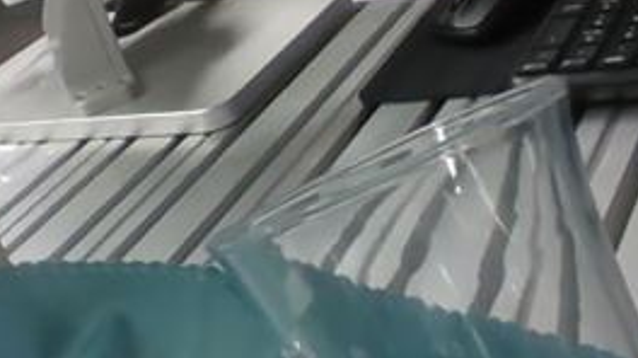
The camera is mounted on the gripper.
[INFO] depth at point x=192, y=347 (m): 0.431
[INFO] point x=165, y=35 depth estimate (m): 0.806
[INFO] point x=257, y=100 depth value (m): 0.674
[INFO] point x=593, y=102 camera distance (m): 0.550
